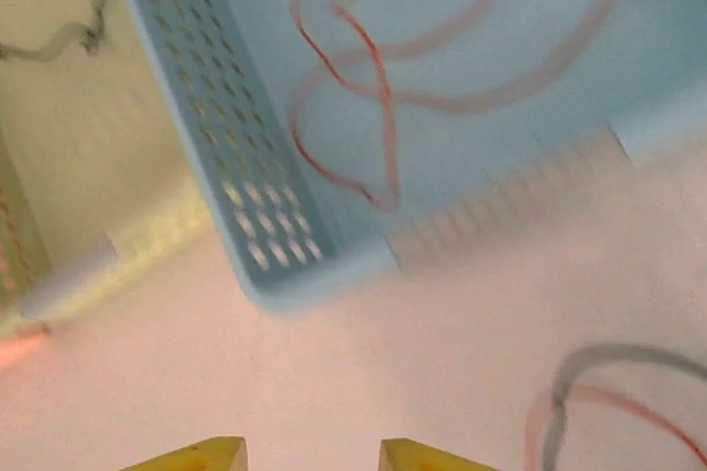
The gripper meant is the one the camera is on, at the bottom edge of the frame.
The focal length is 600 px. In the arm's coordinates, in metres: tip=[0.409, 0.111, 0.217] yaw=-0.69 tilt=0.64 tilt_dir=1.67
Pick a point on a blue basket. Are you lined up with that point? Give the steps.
Blue basket: at (692, 43)
Going straight down, the gripper lands at: (517, 317)
Offset right in the picture ≈ 0.066 m
Offset up in the picture ≈ 0.114 m
Picture right, in the arm's axes = (cos(yaw), sin(yaw)) = (cos(-0.69), sin(-0.69)) = (0.771, -0.637)
Picture up, in the arm's axes = (-sin(yaw), cos(yaw)) = (0.637, 0.771)
Move = offset right × picture right + offset up × picture up = 0.066 × (0.771, -0.637) + 0.114 × (0.637, 0.771) = (0.124, 0.046) m
Target = tip + move = (0.409, 0.111) + (0.124, 0.046) = (0.533, 0.157) m
Distance to move = √(0.124² + 0.046²) = 0.132 m
Lined up (within 0.02 m)? 0.132 ≥ 0.02, so no
